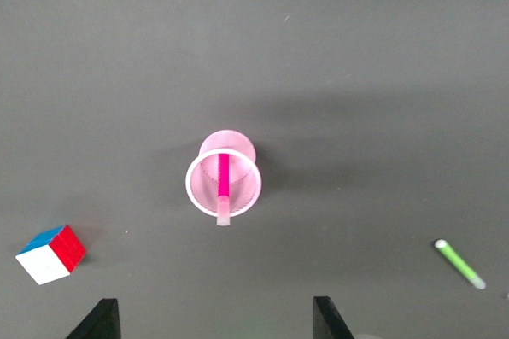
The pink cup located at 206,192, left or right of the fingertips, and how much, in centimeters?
left: 3.3

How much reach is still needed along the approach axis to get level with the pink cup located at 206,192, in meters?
0.284

